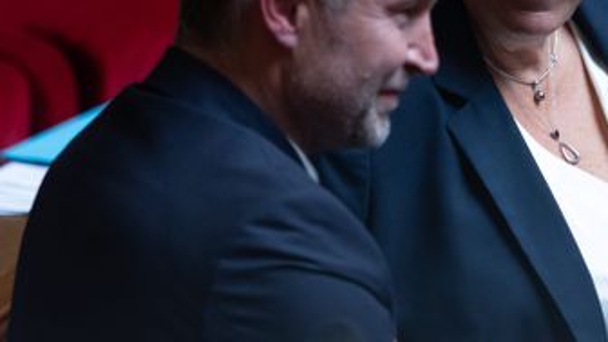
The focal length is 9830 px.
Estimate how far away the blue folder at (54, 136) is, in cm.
773.3
